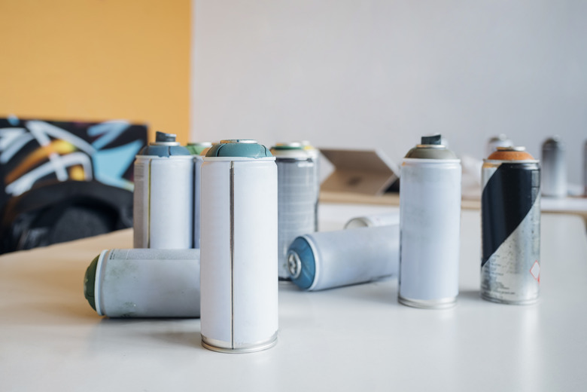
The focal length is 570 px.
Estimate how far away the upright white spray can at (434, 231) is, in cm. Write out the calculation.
Edges: (431, 134), (428, 308)
True span ≈ 22.6 cm
Span in pixels = √((431 − 428)² + (308 − 134)²) = 174 px
Distance from the camera = focal length × true span / span in pixels = 570 × 22.6 / 174 = 74.0 cm
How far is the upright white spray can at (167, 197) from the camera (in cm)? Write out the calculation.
Edges: (164, 132), (163, 248)
True span ≈ 17.1 cm
Span in pixels = √((164 − 163)² + (248 − 132)²) = 116 px
Distance from the camera = focal length × true span / span in pixels = 570 × 17.1 / 116 = 84.0 cm
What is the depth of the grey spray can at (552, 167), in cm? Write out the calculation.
Edges: (554, 137), (554, 197)
True span ≈ 22.0 cm
Span in pixels = 197 − 137 = 60 px
Distance from the camera = focal length × true span / span in pixels = 570 × 22.0 / 60 = 209.0 cm
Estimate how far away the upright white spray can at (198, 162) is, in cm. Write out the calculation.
Edges: (198, 142), (198, 247)
True span ≈ 16.0 cm
Span in pixels = 247 − 142 = 105 px
Distance from the camera = focal length × true span / span in pixels = 570 × 16.0 / 105 = 86.9 cm
